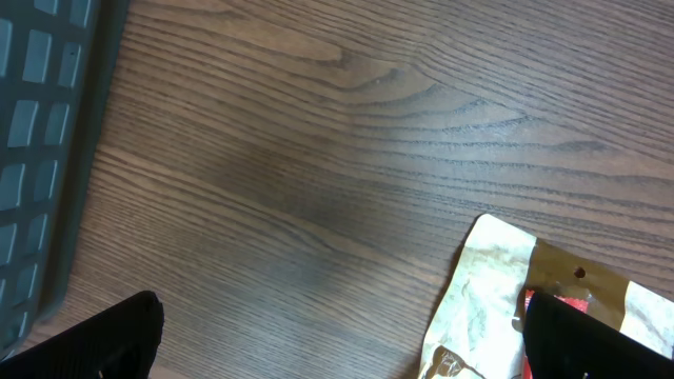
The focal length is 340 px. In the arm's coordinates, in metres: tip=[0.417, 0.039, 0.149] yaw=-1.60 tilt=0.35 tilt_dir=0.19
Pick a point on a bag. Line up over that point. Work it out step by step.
Bag: at (495, 284)
Where the gripper would land: (354, 212)
Offset right in the image: about 0.102 m
Offset up in the image: about -0.049 m
Image right, in the arm's axes = (cos(yaw), sin(yaw)) = (cos(-1.60), sin(-1.60)) = (-0.029, -1.000)
Image up, in the arm's axes = (-sin(yaw), cos(yaw)) = (1.000, -0.029)
Move = offset right * image right + offset up * image up = 0.102 * (-0.029, -1.000) + (-0.049) * (1.000, -0.029) = (-0.052, -0.101) m
New position = tip + move = (0.417, 0.039) + (-0.052, -0.101) = (0.365, -0.062) m
Length of the move = sqrt((-0.052)^2 + (-0.101)^2) = 0.114 m
Lined up to begin with (within 0.02 m)? 0.114 >= 0.02, so no
